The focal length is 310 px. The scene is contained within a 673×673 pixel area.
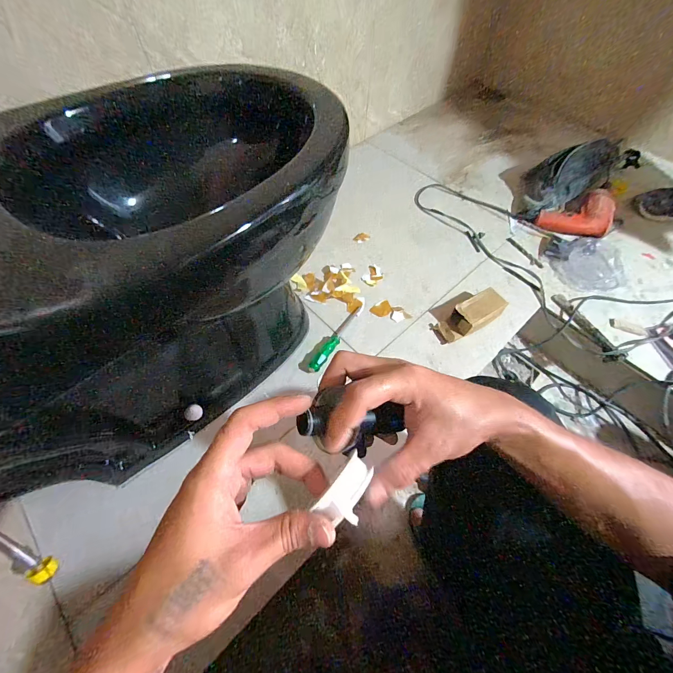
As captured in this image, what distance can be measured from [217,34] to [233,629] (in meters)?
1.025

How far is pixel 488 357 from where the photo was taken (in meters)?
0.631

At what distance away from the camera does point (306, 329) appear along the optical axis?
0.659 meters

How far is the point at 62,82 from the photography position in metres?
0.505

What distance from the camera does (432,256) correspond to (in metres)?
0.789

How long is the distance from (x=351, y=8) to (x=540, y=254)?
2.565ft

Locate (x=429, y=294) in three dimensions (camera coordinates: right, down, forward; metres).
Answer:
(0.218, -0.097, 0.730)

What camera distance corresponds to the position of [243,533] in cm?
17.2

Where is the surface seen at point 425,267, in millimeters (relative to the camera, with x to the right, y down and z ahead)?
(220, -171, 771)

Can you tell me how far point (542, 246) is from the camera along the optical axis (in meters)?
0.797

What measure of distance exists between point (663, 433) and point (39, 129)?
108.0cm

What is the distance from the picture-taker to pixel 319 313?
0.697 meters

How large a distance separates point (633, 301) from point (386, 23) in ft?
3.226

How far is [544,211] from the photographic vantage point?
2.817 ft

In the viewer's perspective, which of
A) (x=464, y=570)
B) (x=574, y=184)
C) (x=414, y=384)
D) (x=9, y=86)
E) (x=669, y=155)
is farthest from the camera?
(x=669, y=155)

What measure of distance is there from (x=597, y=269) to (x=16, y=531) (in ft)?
3.965

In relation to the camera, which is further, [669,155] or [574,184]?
[669,155]

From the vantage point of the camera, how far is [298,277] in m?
0.743

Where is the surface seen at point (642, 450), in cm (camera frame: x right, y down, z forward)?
(63.9, 23.7, 64.9)

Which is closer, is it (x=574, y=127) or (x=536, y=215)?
(x=536, y=215)

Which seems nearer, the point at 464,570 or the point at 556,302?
the point at 464,570

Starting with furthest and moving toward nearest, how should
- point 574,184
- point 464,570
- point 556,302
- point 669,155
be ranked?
point 669,155 > point 574,184 > point 556,302 > point 464,570

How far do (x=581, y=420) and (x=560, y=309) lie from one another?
0.821ft
